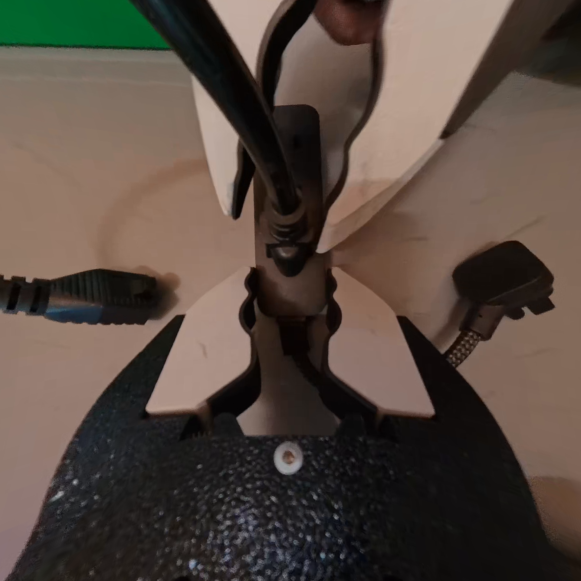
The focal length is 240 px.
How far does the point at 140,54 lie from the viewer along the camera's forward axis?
0.166m

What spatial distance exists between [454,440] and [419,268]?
0.119 meters

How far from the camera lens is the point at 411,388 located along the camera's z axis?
6.7 centimetres

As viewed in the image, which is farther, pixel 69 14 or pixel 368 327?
pixel 69 14

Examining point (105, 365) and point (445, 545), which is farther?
point (105, 365)

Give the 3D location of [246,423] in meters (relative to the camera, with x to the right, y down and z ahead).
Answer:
(-0.028, 0.085, 0.155)

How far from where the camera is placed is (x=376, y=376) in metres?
0.070

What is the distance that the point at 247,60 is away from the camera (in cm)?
7.1

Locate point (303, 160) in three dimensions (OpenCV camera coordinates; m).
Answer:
(0.007, -0.072, 0.135)

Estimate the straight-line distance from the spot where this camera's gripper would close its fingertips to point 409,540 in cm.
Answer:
11.7

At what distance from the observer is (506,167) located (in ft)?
0.508

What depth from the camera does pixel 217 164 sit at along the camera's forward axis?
0.090m

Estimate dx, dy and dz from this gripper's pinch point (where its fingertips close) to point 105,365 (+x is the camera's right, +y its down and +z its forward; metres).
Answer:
(-0.121, 0.060, 0.017)

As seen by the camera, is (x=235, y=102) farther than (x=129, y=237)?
No

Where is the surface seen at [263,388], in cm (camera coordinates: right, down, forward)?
(-1.7, 6.3, 15.6)

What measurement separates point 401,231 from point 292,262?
8.7 cm

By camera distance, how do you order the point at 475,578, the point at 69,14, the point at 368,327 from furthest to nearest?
the point at 69,14
the point at 368,327
the point at 475,578

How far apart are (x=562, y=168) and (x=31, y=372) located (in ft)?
1.201

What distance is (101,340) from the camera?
16.1cm

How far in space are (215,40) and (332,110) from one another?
15.2 cm

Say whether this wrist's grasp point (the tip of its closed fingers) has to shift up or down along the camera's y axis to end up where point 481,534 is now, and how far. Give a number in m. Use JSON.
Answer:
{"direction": "down", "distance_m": 0.051}

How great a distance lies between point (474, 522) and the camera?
4.1 centimetres

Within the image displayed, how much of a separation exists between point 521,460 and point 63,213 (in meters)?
0.332

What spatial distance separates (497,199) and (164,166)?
0.217m

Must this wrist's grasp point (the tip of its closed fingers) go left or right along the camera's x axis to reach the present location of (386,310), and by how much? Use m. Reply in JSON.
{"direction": "right", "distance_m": 0.038}

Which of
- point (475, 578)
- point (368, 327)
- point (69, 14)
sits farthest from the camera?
point (69, 14)

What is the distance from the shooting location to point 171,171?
0.163 meters
